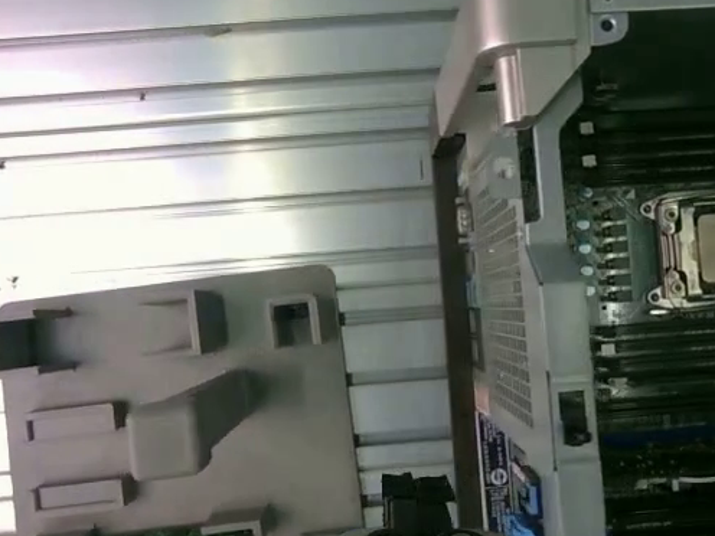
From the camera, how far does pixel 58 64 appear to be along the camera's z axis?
0.387m

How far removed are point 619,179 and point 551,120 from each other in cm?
15.9

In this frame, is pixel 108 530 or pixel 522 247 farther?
pixel 108 530

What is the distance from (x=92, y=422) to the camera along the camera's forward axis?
35.4 centimetres

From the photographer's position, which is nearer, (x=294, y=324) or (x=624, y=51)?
(x=624, y=51)

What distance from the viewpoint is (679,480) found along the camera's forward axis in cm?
28.4

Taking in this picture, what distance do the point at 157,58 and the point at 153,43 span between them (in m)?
0.010

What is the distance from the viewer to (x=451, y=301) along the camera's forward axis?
0.353m

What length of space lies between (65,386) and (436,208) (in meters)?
0.261

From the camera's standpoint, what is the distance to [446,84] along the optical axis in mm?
290

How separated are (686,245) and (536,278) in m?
0.200

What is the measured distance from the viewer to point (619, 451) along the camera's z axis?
32.1 cm

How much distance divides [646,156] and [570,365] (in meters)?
0.216

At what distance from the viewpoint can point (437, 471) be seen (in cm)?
36.2

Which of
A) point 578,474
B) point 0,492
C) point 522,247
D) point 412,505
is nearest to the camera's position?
point 412,505

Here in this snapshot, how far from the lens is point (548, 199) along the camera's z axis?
0.723 ft

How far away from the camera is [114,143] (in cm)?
38.3

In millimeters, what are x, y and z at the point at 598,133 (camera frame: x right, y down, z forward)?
(152, -85, 354)

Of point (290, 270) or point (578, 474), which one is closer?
point (578, 474)

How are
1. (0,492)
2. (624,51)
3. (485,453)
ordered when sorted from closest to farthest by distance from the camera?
(624,51) → (485,453) → (0,492)

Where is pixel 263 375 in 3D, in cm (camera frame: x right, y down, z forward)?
(-6.0, 6.8, 36.4)

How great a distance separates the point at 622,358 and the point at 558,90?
203mm

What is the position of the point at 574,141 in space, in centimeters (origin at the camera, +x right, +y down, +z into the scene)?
(13.4, -7.8, 34.8)
